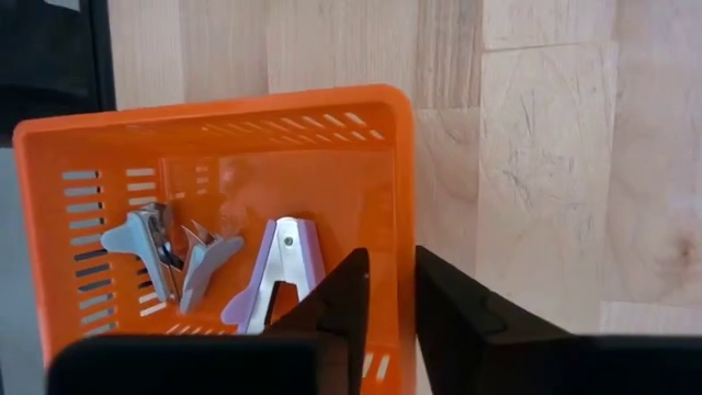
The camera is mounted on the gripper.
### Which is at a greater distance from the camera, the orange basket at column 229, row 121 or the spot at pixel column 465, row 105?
The spot at pixel column 465, row 105

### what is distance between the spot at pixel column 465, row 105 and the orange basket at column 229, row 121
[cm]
9.1 centimeters

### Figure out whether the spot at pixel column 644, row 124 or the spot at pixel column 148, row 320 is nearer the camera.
The spot at pixel column 644, row 124

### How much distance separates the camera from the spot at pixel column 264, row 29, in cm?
16.4 centimeters

